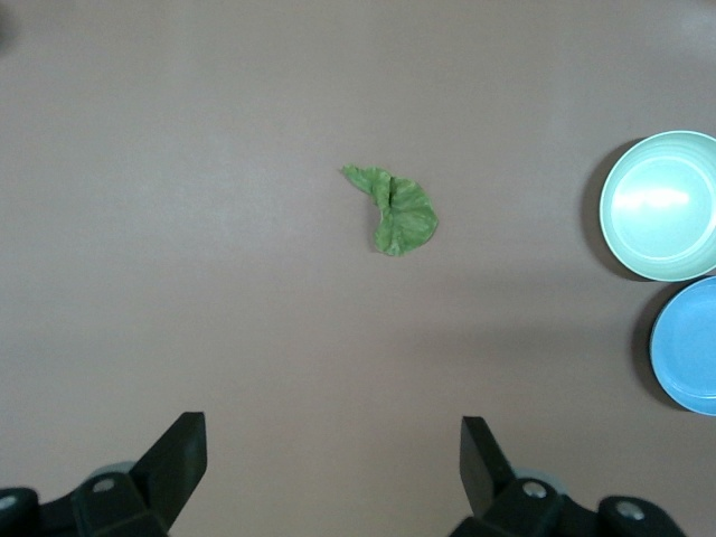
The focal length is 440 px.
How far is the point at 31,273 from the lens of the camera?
0.613 meters

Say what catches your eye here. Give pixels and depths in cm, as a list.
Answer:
- mint plate (660, 206): 57.8 cm
- blue plate (687, 347): 59.7 cm

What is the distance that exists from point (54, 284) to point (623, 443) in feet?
2.783

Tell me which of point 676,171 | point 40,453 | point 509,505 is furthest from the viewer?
point 40,453

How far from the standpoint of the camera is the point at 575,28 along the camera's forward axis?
572 mm

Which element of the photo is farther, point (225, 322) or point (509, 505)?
point (225, 322)

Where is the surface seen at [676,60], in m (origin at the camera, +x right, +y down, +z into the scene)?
(0.419, -0.283, 0.573)

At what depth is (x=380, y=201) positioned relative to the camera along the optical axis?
58.6 cm

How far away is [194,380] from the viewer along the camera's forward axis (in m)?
0.623

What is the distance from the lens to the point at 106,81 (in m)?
0.588

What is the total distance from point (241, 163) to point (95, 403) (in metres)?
0.408

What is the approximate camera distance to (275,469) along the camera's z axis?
2.073 feet

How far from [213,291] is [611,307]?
0.560 meters

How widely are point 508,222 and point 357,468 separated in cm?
41.2

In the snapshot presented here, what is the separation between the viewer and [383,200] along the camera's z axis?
58.5 cm

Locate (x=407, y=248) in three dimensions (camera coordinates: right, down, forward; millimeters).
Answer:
(64, -34, 600)

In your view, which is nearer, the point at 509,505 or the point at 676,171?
the point at 509,505

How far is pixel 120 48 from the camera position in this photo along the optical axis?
584mm
